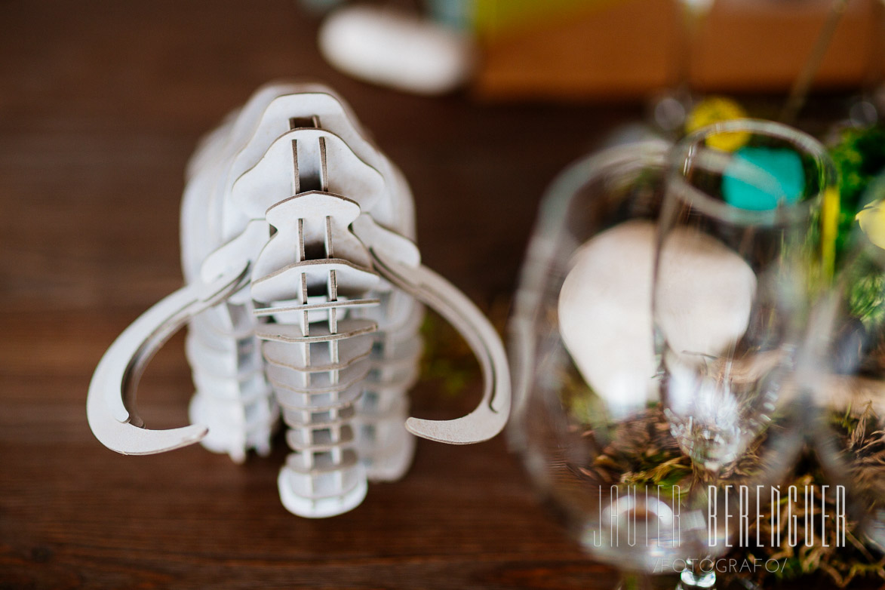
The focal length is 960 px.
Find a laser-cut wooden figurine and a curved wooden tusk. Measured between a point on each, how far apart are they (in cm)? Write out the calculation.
Laser-cut wooden figurine: at (299, 307), depth ≈ 27.1 cm
Curved wooden tusk: at (477, 342), depth ≈ 29.8 cm
Gap in the image plane ≈ 5.3 cm
Depth gap = 29.8 − 27.1 = 2.7 cm
Total distance = √(gap in the image plane² + depth gap²) = √(5.3² + 2.7²) = 5.9 cm
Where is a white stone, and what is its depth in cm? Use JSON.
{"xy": [628, 306], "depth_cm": 35.1}
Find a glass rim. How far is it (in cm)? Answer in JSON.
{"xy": [739, 212], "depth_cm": 28.9}
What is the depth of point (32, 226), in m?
0.460
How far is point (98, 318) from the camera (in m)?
0.416
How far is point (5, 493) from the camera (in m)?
0.344
